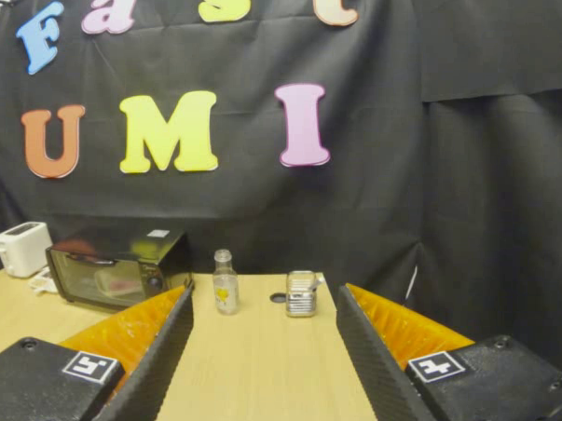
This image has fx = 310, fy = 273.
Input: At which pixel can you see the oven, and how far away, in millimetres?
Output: column 115, row 267, 628 mm
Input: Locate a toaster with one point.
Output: column 22, row 248
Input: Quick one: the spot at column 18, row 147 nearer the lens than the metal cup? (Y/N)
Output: N.
